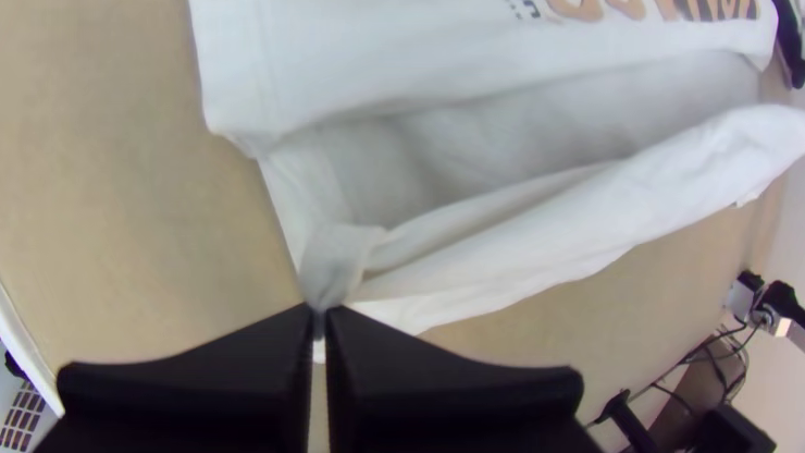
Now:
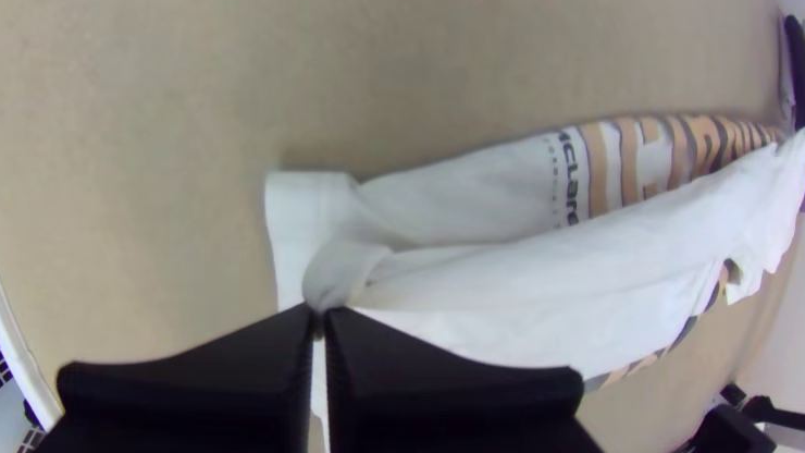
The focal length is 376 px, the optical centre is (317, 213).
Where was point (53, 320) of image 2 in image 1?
[0, 182]
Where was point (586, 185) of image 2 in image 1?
out of view
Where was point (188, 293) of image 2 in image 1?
[122, 98]
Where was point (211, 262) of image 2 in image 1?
[142, 57]
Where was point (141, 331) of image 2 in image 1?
[79, 160]
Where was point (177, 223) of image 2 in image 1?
[111, 27]
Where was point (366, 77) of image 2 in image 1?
out of view
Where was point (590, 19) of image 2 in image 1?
out of view
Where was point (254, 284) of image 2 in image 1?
[184, 71]
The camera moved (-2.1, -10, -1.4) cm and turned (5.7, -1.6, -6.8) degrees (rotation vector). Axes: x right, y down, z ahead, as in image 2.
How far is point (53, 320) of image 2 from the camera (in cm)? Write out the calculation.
In image 1: (0, 182)
Lens distortion: too large to triangulate
Estimated depth ≈ 20.4 cm
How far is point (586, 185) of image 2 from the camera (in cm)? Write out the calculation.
In image 1: out of view, so can't triangulate
Estimated depth ≈ 17.4 cm
